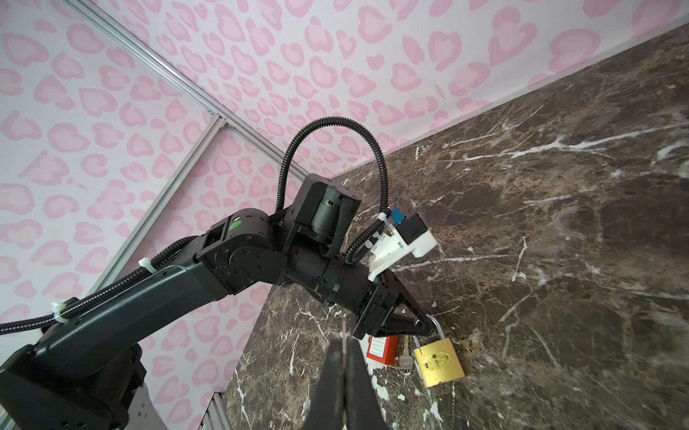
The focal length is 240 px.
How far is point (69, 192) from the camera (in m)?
0.598
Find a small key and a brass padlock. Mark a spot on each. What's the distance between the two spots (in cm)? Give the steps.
Small key: at (405, 362), depth ≈ 33.2 cm
Brass padlock: at (439, 364), depth ≈ 28.5 cm
Difference across the image ≈ 3.6 cm
Depth difference = 33.2 - 28.5 = 4.7 cm
Straight-line distance = sqrt(difference across the image^2 + depth difference^2) = sqrt(3.6^2 + 4.7^2) = 5.9 cm
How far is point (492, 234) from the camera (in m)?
0.330
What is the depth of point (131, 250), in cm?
63.0
